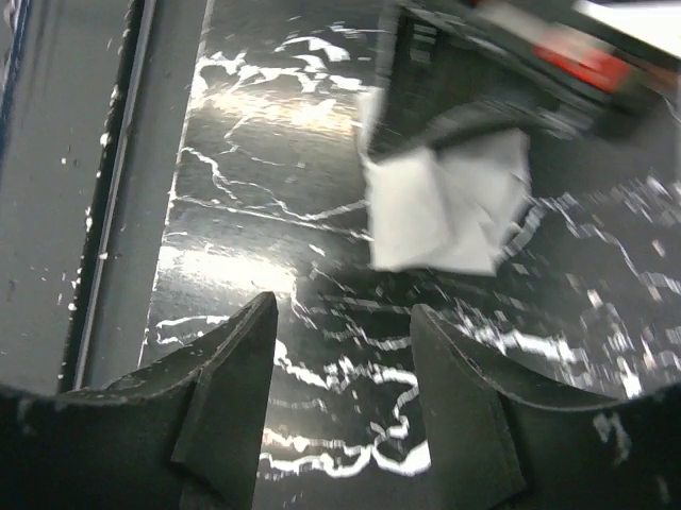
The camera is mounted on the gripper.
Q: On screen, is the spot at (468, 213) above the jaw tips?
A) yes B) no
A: A
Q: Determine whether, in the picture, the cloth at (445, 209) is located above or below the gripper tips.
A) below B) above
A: B
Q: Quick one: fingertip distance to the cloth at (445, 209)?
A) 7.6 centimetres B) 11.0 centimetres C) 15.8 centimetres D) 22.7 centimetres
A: B
